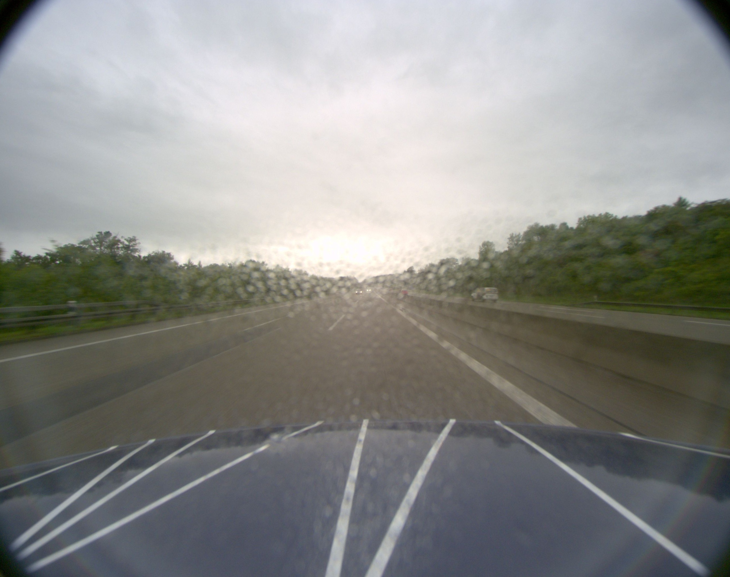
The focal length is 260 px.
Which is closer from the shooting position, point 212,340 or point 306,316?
point 212,340

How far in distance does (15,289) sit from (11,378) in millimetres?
14708

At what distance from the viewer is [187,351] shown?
7.53 meters

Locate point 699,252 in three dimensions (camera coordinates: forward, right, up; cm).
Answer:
(2540, 3300, 385)

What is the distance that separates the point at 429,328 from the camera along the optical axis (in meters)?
10.2

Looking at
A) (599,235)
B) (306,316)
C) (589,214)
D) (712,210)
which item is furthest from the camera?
(589,214)

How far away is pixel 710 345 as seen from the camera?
25.0 ft

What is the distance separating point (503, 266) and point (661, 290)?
36.5 m

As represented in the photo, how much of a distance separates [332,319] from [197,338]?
655cm

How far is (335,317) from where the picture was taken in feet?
50.2

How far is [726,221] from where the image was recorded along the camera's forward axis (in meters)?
25.5

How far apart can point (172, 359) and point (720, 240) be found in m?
41.8

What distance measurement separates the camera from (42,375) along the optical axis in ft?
18.0

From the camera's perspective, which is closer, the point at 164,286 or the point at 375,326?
the point at 375,326

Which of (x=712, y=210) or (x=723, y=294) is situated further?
(x=712, y=210)

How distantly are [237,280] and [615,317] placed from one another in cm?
3823

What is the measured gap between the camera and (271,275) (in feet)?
146

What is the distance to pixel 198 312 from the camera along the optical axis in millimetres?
19011

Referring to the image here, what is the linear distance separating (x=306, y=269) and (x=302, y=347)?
189ft

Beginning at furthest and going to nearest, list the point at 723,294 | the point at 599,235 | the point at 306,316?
1. the point at 599,235
2. the point at 723,294
3. the point at 306,316

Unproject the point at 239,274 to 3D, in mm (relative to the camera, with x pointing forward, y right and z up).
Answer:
(38682, -19136, 2566)

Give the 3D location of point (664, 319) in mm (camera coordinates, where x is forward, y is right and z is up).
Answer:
(15223, 17706, -1667)

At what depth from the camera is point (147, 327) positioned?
12.8 meters
